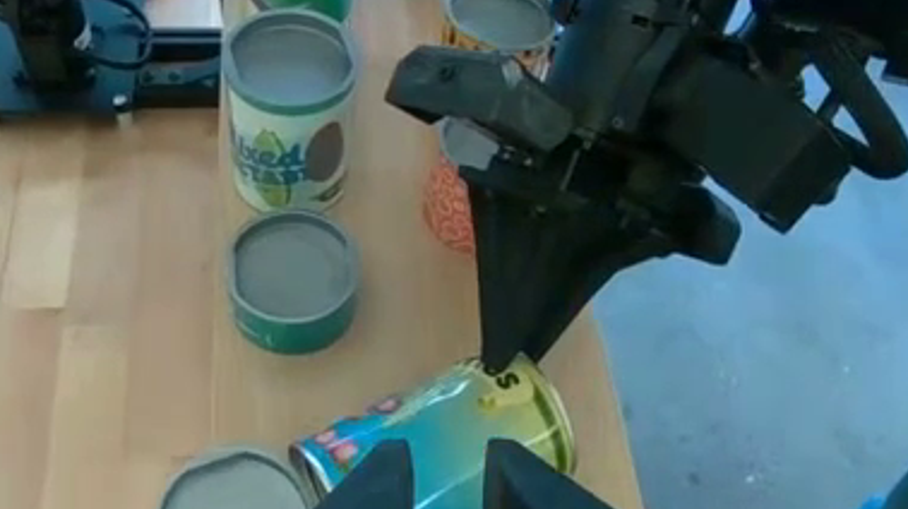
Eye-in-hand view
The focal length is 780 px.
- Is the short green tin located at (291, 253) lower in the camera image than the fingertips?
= no
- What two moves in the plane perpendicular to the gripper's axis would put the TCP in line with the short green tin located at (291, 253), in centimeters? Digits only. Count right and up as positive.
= -4.9, -3.6
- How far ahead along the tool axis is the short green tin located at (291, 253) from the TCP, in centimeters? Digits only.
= 27.3
